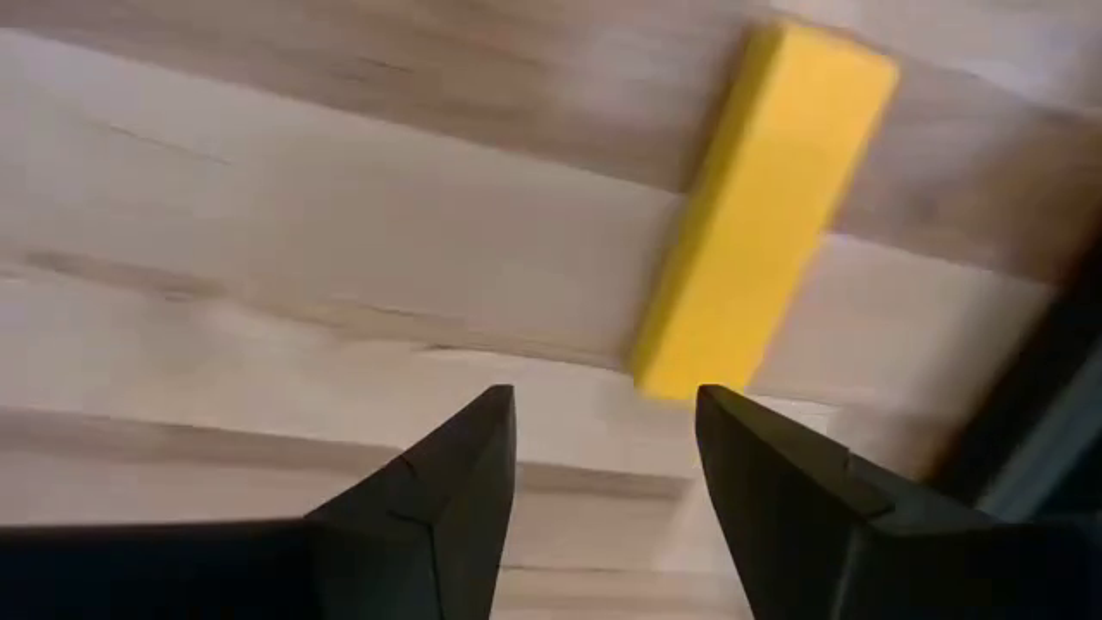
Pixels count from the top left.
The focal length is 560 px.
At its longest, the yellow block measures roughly 9.2 centimetres.
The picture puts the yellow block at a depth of 12.1 centimetres.
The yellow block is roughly 3.3 centimetres across.
